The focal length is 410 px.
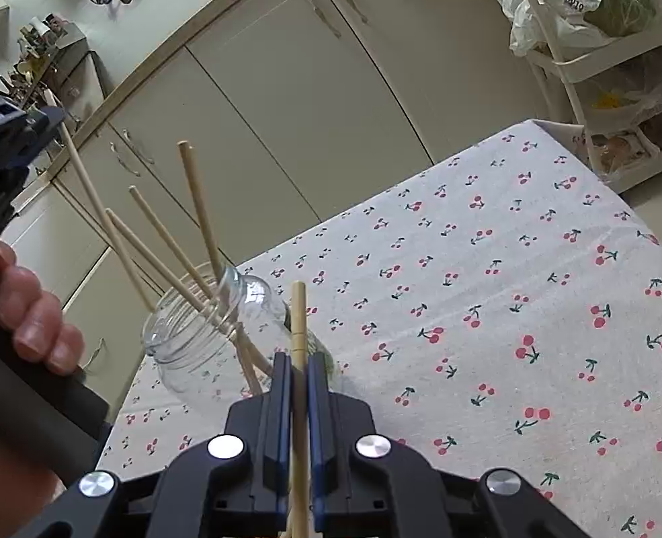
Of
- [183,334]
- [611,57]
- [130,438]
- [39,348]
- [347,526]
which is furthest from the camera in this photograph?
[611,57]

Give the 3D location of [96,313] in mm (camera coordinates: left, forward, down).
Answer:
(798, 1247, 155)

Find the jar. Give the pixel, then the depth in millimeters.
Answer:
[217, 333], 193 millimeters

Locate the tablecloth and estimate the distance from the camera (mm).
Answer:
[533,354], 203 mm

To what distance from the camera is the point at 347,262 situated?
37.7 cm

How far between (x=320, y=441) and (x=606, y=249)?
8.74 inches

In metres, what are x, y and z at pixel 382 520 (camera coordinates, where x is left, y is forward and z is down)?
(-0.010, 0.067, 0.047)

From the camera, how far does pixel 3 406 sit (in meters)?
0.114

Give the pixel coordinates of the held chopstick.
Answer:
(299, 488)

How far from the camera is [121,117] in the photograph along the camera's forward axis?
105.1 centimetres

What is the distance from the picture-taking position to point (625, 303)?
183 millimetres

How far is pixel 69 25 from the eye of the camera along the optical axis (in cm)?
129.3

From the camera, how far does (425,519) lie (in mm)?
59

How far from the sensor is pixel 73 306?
3.841ft

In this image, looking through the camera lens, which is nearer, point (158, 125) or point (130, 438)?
point (130, 438)

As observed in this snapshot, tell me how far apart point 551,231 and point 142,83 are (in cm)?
110.0

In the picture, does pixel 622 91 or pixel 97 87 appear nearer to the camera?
pixel 622 91

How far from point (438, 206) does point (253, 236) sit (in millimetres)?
1004

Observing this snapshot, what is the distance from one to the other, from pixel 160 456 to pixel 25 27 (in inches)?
78.98

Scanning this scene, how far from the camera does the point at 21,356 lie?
0.128 metres
